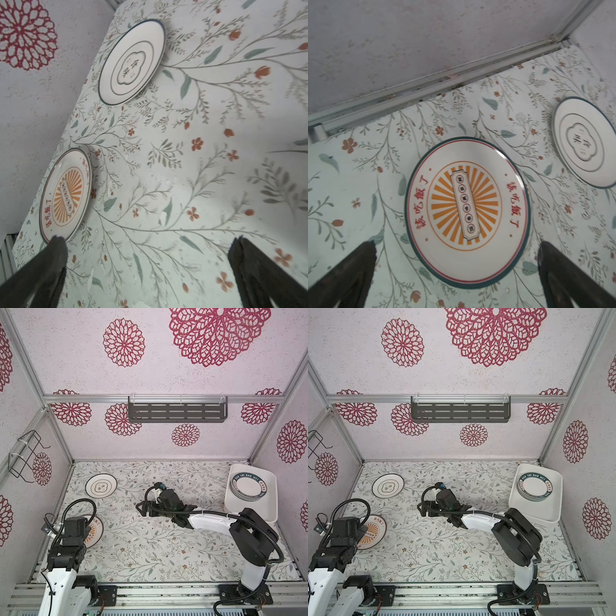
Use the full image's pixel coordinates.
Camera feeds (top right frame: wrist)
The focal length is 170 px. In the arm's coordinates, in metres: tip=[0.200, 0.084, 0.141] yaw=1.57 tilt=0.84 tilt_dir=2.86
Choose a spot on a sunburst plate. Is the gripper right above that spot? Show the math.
Sunburst plate: at (466, 210)
Where the gripper would land: (428, 231)
Offset right in the image ≈ 0.051 m
Offset up in the image ≈ 0.023 m
Image right, in the arm's axes = (cos(yaw), sin(yaw)) = (cos(1.57), sin(1.57)) = (0.001, 1.000)
Image up, in the arm's axes = (-sin(yaw), cos(yaw)) = (-1.000, 0.001)
Move = offset right × image right + offset up × image up = 0.051 × (0.001, 1.000) + 0.023 × (-1.000, 0.001) = (-0.023, 0.051) m
Target = tip + move = (0.200, 0.084) + (-0.023, 0.051) = (0.177, 0.135) m
Distance to move = √((-0.023)² + 0.051²) = 0.056 m
Lined up (within 0.02 m)? 0.056 ≥ 0.02, so no
